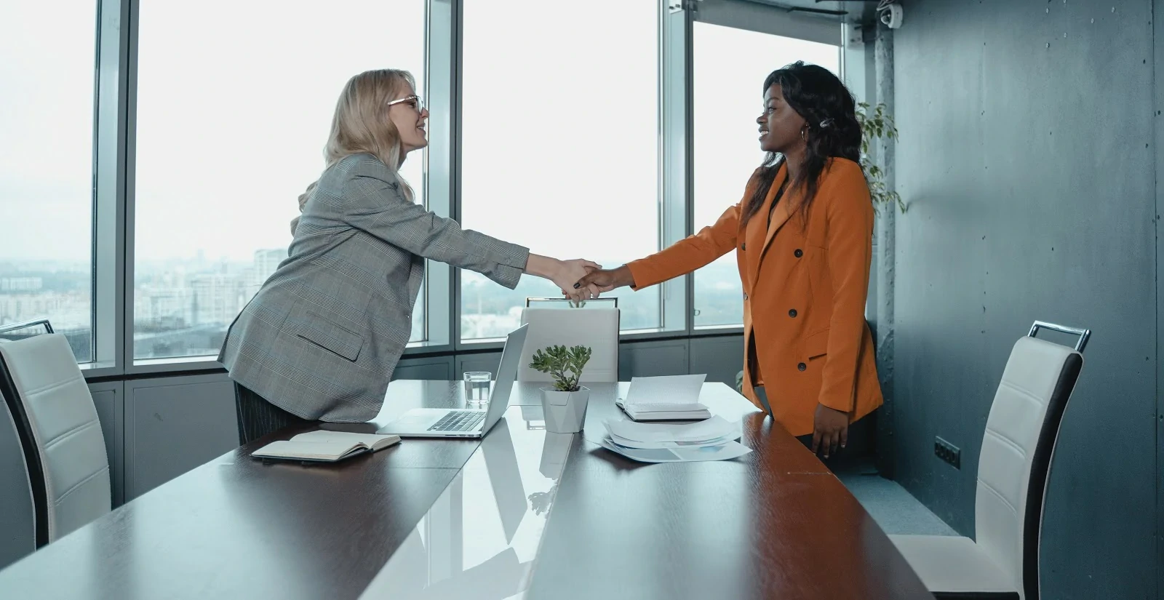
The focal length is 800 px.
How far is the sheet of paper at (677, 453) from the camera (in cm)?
159.1
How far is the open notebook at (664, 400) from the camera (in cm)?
202.1
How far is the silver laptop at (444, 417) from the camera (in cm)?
186.5
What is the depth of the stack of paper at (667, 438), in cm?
167.5
